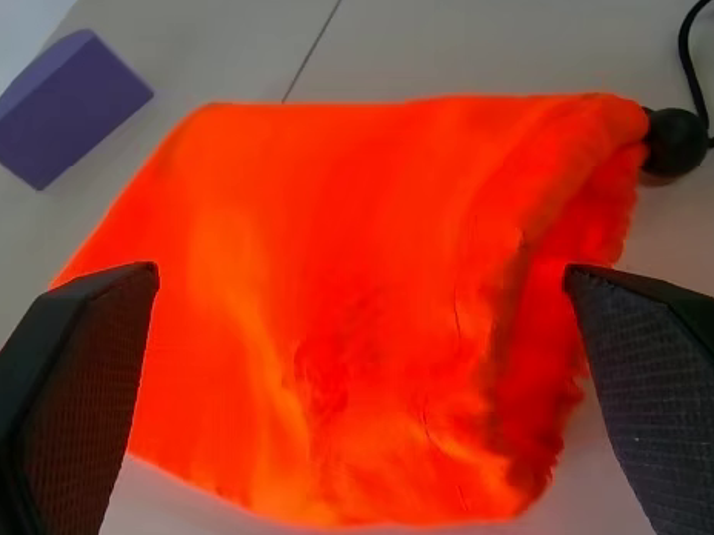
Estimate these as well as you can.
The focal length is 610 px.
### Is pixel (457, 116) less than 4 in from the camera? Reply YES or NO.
NO.

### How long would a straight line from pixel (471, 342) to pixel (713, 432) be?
Roughly 2 in.

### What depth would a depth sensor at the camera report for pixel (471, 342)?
Roughly 4 in.

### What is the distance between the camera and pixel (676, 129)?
Roughly 6 in.

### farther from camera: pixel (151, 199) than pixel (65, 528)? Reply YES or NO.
YES.

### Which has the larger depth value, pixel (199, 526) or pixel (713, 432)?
Pixel (199, 526).

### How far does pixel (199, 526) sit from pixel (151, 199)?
Roughly 5 in.

